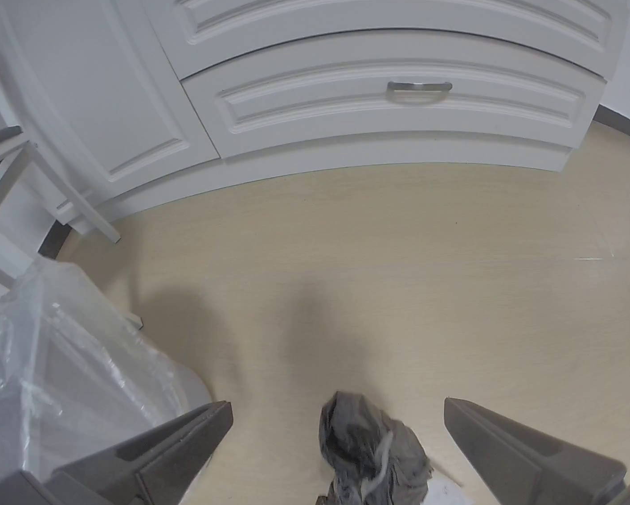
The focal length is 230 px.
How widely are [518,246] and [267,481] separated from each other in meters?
0.504

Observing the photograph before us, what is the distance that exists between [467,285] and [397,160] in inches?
12.00

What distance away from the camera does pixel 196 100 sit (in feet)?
1.223

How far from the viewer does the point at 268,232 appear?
0.430m

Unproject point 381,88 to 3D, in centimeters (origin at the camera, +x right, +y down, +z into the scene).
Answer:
(10.6, -28.2, 34.4)

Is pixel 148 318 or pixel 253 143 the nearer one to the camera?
pixel 148 318

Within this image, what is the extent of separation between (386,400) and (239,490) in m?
0.222

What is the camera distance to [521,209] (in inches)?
13.40

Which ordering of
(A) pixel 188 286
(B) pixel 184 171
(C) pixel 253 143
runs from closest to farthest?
(A) pixel 188 286, (C) pixel 253 143, (B) pixel 184 171

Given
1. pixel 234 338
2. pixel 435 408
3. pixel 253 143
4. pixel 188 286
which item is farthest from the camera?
pixel 253 143

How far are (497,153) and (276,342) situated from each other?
0.570 metres

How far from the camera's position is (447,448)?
0.173 metres

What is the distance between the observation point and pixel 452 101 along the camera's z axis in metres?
0.336

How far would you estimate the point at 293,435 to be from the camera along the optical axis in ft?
0.727

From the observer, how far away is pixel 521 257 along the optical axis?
28.6cm

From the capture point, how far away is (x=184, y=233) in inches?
19.48

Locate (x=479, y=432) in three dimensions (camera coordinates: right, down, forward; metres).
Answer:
(0.056, 0.059, 0.051)

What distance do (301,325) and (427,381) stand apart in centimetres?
17.9

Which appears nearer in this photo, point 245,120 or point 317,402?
point 317,402

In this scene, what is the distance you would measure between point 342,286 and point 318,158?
294 mm

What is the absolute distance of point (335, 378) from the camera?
0.253 m

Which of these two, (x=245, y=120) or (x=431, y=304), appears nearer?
(x=431, y=304)

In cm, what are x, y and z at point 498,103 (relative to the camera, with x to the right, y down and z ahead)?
(32.2, -28.6, 31.1)
